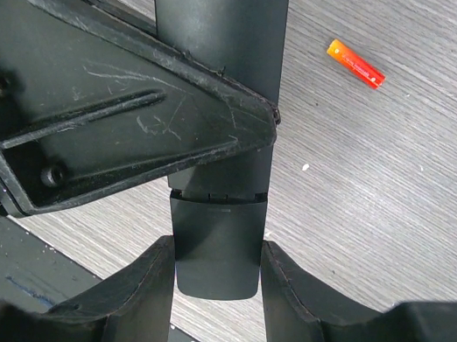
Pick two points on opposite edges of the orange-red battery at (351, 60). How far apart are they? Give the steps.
True span ≈ 4.3 cm
Opposite edges: (330, 44), (381, 84)
Span in the image = √((381 - 330)² + (84 - 44)²) = 65 px
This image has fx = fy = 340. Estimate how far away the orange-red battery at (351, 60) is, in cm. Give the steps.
Distance from the camera = focal length × true span / span in the image = 340 × 4.3 / 65 = 22.5 cm
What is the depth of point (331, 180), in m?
0.257
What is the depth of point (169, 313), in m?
0.119
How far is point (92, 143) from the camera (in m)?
0.107
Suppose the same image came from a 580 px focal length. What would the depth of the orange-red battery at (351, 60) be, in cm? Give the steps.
Distance from the camera = focal length × true span / span in the image = 580 × 4.3 / 65 = 38.4 cm
